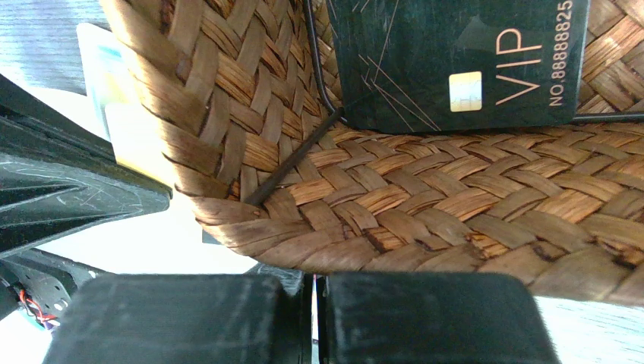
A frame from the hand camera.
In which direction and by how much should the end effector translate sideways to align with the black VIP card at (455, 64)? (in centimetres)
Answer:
4.0 right
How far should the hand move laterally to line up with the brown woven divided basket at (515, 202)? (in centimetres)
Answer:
4.1 right
